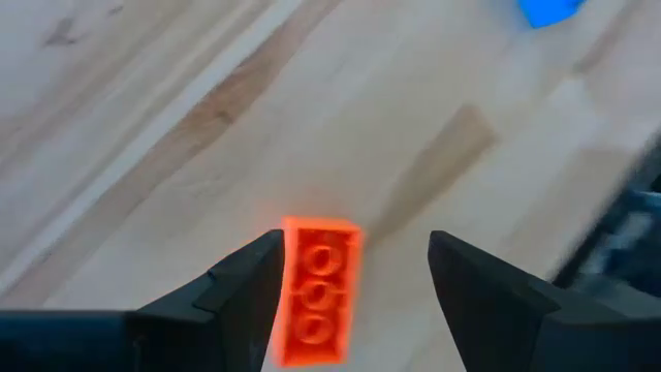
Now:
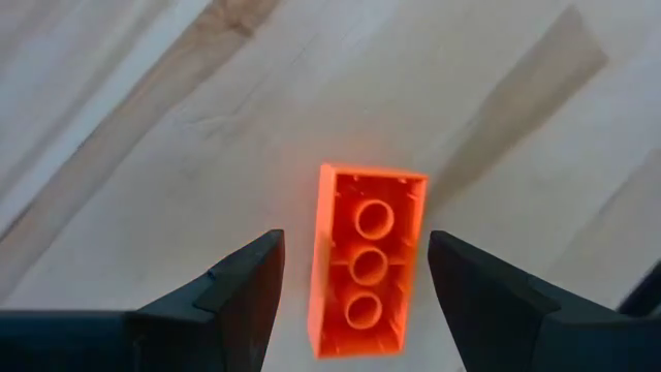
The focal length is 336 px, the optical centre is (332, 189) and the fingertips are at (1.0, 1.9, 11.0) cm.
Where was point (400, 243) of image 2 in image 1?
[342, 277]
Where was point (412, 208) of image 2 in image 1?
[350, 252]
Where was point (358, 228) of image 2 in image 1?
[311, 268]
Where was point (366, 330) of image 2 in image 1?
[318, 344]
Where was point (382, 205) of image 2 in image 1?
[328, 250]
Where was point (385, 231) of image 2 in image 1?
[331, 269]
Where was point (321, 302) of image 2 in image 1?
[283, 323]
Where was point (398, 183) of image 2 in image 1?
[339, 234]
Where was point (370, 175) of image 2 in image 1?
[318, 229]
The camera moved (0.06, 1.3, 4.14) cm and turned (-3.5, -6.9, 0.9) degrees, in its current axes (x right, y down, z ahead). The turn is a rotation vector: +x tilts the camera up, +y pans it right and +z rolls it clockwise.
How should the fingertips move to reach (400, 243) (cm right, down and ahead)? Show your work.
Match in image 1: (342, 277)
Lens distortion: small
Without the rotation = (342, 277) rotated by (3.5, 6.9, -0.9) degrees = (384, 256)
Shift in x = 384 - 400 = -16 px
Pixels from centre = 384 - 332 = 52 px
Depth = (focal length * move right - pixels from centre * move ahead) / shift = (336 * 0.06 - 52 * 4.14) / (-16) = (20.16 - 215.28) / (-16) = -195.12 / (-16) = 12.2 cm
Right of the camera = (x - centre x) * depth / focal length = (400 - 332) * 12.2 / 336 = 2.5 cm
Down from the camera = (y - centre y) * depth / focal length = (243 - 189) * 12.2 / 336 = 2.0 cm
Offset = (right, down, depth) - fingertips = (2.5, 2.0, 12.2) - (1.0, 1.9, 11.0) = (1.5, 0.1, 1.2) cm
Between the fingers? maybe
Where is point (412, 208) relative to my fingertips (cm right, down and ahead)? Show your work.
Match in image 1: (350, 252)
Lens distortion: small
Without the rotation = (350, 252) rotated by (3.5, 6.9, -0.9) degrees = (392, 231)
Shift in y = 231 - 208 = 23 px
Pixels from centre = 231 - 189 = 42 px
Depth = (focal length * move down - pixels from centre * move ahead) / shift = (336 * 1.3 - 42 * 4.14) / 23 = (436.8 - 173.88) / 23 = 262.92 / 23 = 11.4 cm
Right of the camera = (x - centre x) * depth / focal length = (412 - 332) * 11.4 / 336 = 2.7 cm
Down from the camera = (y - centre y) * depth / focal length = (208 - 189) * 11.4 / 336 = 0.6 cm
Offset = (right, down, depth) - fingertips = (2.7, 0.6, 11.4) - (1.0, 1.9, 11.0) = (1.7, -1.3, 0.4) cm
Between the fingers? maybe
